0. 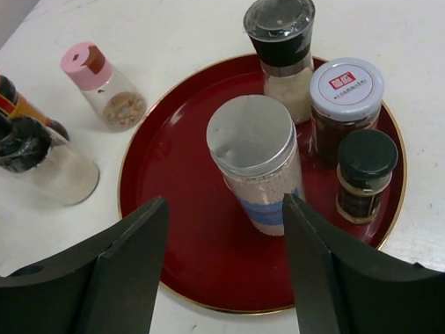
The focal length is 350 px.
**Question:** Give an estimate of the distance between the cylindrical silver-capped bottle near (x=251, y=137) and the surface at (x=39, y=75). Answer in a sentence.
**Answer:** The cylindrical silver-capped bottle near (x=251, y=137) and the surface at (x=39, y=75) are 49.4 centimeters apart.

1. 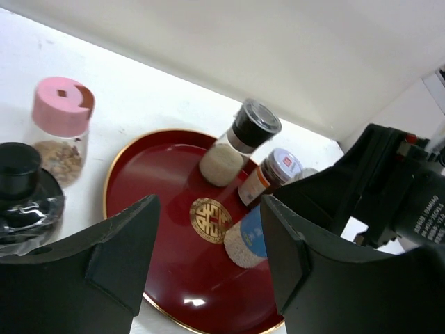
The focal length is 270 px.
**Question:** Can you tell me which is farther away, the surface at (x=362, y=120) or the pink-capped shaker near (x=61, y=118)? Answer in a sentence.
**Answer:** Of the surface at (x=362, y=120) and the pink-capped shaker near (x=61, y=118), the one farther from the camera is the surface at (x=362, y=120).

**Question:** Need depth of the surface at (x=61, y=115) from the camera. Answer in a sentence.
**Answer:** The depth of the surface at (x=61, y=115) is 23.0 centimeters.

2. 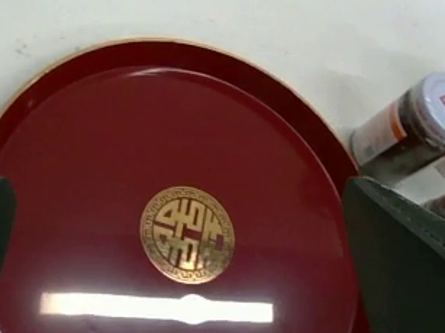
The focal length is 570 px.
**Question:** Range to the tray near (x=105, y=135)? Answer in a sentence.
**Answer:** Looking through the camera, the tray near (x=105, y=135) is about 40.7 centimeters away.

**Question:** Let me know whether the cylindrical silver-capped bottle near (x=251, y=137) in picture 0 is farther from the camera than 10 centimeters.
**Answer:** yes

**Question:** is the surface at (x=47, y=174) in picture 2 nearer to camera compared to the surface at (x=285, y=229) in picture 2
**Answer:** yes

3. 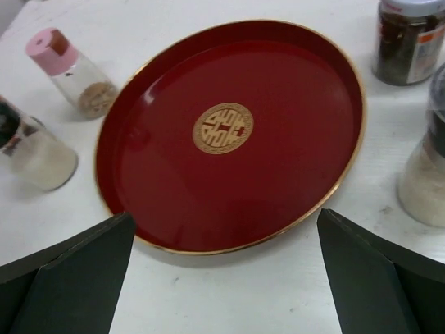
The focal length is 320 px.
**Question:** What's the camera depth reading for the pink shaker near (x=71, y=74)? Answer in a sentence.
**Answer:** The depth of the pink shaker near (x=71, y=74) is 40.0 centimeters.

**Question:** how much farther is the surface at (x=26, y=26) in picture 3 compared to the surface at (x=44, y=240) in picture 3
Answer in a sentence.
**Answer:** The distance from the camera to the surface at (x=26, y=26) in picture 3 exceeds that to the surface at (x=44, y=240) in picture 3 by 28.9 centimeters.

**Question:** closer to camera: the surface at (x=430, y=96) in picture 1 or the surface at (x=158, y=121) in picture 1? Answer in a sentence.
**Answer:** Between the surface at (x=430, y=96) in picture 1 and the surface at (x=158, y=121) in picture 1, the one more in the foreground is the surface at (x=158, y=121) in picture 1.

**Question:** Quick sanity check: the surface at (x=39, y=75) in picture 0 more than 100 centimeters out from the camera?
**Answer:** no

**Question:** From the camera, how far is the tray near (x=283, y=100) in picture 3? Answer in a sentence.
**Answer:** The estimated depth of the tray near (x=283, y=100) in picture 3 from the camera is 36.0 centimeters.

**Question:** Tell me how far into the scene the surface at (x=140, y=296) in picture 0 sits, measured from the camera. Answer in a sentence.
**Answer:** The camera is separated from the surface at (x=140, y=296) in picture 0 by 10.9 centimeters.

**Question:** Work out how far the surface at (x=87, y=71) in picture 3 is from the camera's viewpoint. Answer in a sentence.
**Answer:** Relative to the camera, the surface at (x=87, y=71) in picture 3 sits at a depth of 41.5 centimeters.

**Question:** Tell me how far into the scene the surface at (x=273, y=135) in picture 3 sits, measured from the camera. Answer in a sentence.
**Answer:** The surface at (x=273, y=135) in picture 3 sits 34.0 centimeters from the camera.

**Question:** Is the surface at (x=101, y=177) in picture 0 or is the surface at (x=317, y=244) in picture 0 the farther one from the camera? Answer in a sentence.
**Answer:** Of the two, the surface at (x=101, y=177) in picture 0 and the surface at (x=317, y=244) in picture 0, the farther is the surface at (x=101, y=177) in picture 0.

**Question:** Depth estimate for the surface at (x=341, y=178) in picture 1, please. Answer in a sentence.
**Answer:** Relative to the camera, the surface at (x=341, y=178) in picture 1 sits at a depth of 20.9 centimeters.

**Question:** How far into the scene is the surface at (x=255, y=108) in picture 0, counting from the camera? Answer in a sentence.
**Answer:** Seen from the camera, the surface at (x=255, y=108) in picture 0 lies at a depth of 22.9 centimeters.

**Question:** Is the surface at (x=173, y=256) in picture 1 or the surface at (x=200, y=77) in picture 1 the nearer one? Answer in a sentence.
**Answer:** The nearer to the camera, of the surface at (x=173, y=256) in picture 1 and the surface at (x=200, y=77) in picture 1, is the surface at (x=173, y=256) in picture 1.

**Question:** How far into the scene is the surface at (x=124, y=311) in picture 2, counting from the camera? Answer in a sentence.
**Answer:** In camera coordinates, the surface at (x=124, y=311) in picture 2 has a depth of 36.3 centimeters.

